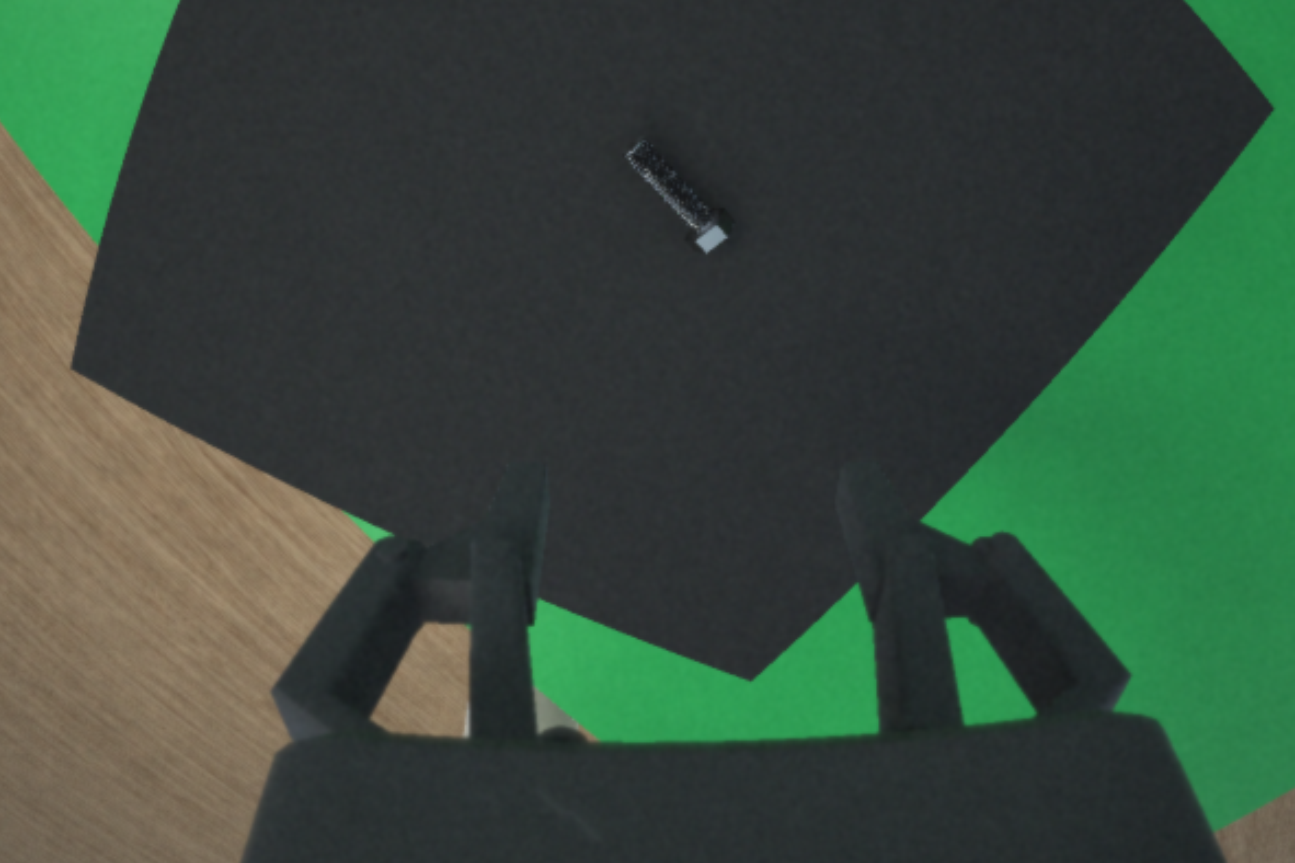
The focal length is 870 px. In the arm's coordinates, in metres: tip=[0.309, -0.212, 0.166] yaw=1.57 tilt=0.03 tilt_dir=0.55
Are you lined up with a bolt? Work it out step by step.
Bolt: pixel (680, 198)
Spot straight below the gripper: (660, 177)
Offset right in the image ≈ 0.007 m
Offset up in the image ≈ -0.007 m
Image right, in the arm's axes = (cos(yaw), sin(yaw)) = (cos(1.57), sin(1.57)) = (0.001, 1.000)
Image up, in the arm's axes = (-sin(yaw), cos(yaw)) = (-1.000, 0.001)
Move = offset right × image right + offset up × image up = 0.007 × (0.001, 1.000) + (-0.007) × (-1.000, 0.001) = (0.007, 0.007) m
Target = tip + move = (0.309, -0.212) + (0.007, 0.007) = (0.316, -0.205) m
Length of the move = √(0.007² + 0.007²) = 0.010 m
Lined up (within 0.02 m)? 0.010 < 0.02, so yes
